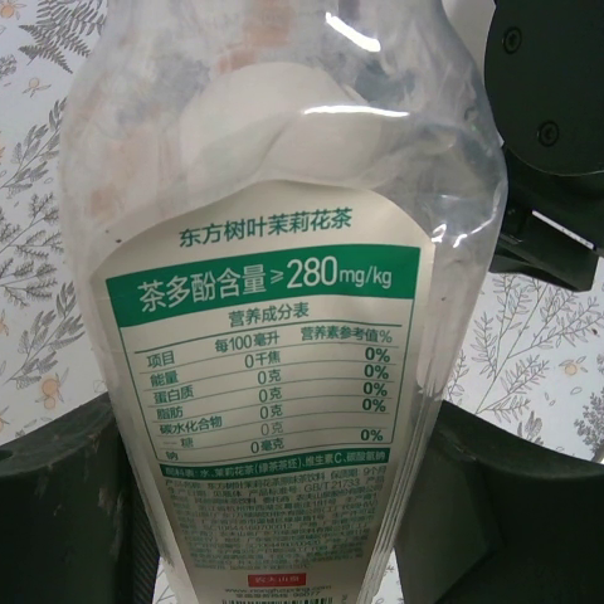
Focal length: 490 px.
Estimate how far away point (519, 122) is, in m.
0.134
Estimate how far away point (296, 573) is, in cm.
10.2
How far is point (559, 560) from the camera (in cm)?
5.5
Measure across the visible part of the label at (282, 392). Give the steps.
True size ≈ 5.4 cm
Edge pixels: (121, 392), (414, 392)
Apparent size = 414 − 121 = 293 px
